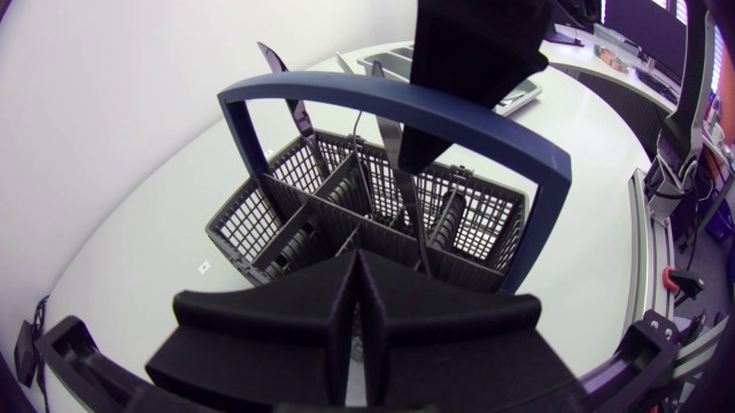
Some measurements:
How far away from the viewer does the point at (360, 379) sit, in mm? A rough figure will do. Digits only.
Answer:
194
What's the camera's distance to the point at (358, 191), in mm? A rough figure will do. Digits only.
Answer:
258
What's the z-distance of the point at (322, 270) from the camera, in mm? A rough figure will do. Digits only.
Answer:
77
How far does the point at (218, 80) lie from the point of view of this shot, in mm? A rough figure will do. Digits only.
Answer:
564
